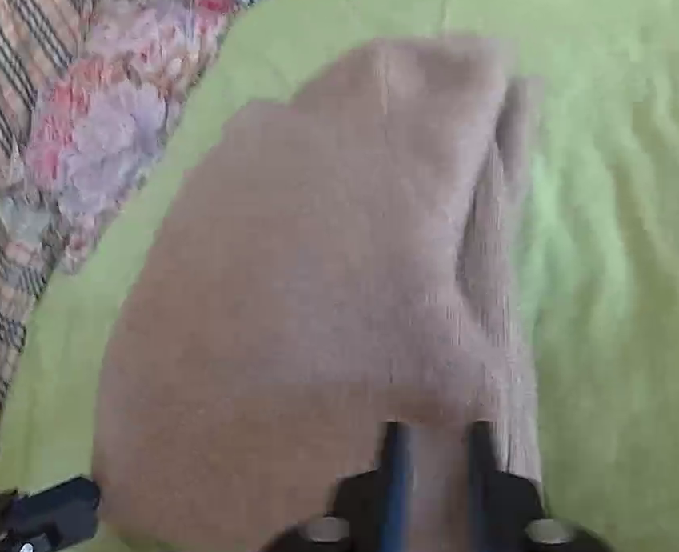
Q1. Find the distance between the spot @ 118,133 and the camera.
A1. about 59.6 cm

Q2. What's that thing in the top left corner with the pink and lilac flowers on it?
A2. It's a piece of fabric with a floral print and some plaid-like lines.

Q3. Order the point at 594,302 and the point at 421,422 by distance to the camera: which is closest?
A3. the point at 421,422

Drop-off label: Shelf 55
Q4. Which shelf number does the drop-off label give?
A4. The label gives shelf 55.

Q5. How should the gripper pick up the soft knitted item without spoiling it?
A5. Pinch a fold gently and lift slowly.

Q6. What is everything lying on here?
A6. Things are lying on a light green cloth that looks a bit wrinkled.

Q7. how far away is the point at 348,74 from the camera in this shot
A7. about 25.6 cm

